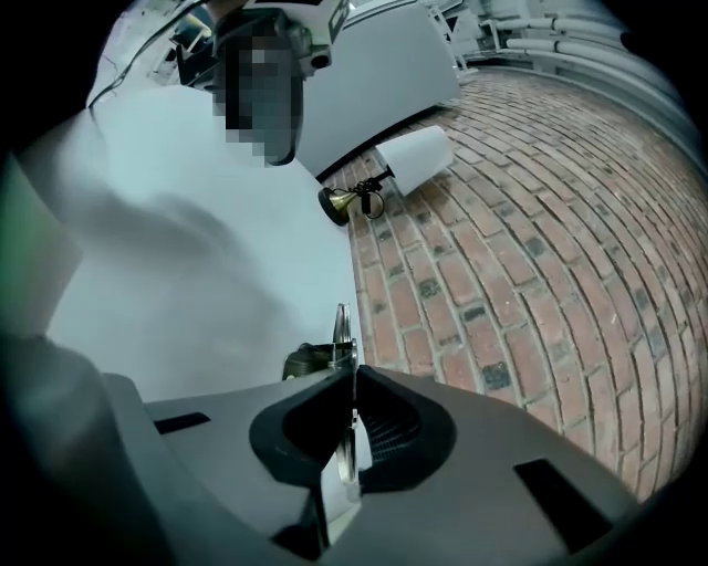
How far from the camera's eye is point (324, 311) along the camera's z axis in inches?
11.47

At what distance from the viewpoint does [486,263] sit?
10.78 inches

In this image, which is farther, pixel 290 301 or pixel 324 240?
pixel 324 240

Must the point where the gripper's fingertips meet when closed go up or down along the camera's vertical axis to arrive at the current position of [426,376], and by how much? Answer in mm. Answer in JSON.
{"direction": "down", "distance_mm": 113}

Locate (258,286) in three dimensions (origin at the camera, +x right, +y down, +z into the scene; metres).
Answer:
(-0.127, 0.006, 0.199)

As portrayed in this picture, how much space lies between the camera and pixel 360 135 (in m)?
0.651

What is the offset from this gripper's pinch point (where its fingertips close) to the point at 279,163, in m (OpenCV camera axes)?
(-0.062, -0.161, 0.018)

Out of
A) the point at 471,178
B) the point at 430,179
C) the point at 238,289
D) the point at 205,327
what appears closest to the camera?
the point at 205,327

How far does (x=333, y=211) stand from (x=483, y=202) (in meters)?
0.396

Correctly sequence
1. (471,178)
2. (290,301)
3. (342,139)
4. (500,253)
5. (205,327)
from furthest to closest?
(342,139) → (471,178) → (500,253) → (290,301) → (205,327)

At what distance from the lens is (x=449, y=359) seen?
25.0 centimetres

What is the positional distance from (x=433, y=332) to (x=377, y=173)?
64.0 cm

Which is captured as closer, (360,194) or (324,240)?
(324,240)

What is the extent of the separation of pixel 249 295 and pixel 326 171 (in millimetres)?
944

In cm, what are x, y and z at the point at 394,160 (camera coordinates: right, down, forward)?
(9.3, -29.6, 34.9)

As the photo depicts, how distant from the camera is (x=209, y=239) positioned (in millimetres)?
159

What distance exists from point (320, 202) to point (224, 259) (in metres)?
0.350

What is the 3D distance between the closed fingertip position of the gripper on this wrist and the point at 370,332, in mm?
261

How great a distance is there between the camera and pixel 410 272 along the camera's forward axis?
14.24 inches

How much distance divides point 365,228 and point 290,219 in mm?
261

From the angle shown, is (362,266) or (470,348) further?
(362,266)

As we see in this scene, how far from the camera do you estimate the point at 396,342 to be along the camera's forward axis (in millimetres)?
317

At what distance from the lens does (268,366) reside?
16.7 cm

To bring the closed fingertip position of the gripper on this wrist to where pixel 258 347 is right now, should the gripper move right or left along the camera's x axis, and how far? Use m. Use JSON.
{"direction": "left", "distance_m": 0.104}

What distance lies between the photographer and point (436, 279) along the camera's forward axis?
1.057ft

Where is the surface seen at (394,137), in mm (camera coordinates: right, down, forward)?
(192, -727, 671)

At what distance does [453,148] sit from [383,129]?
0.394 m
